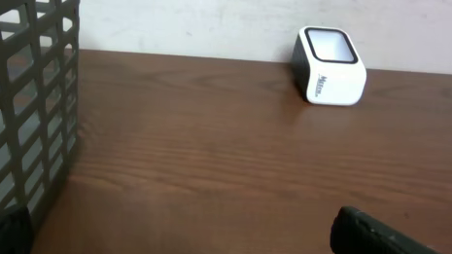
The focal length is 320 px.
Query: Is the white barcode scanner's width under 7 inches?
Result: Yes
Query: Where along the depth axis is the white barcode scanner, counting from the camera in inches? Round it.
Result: Measured from the camera, the white barcode scanner is 18 inches away.
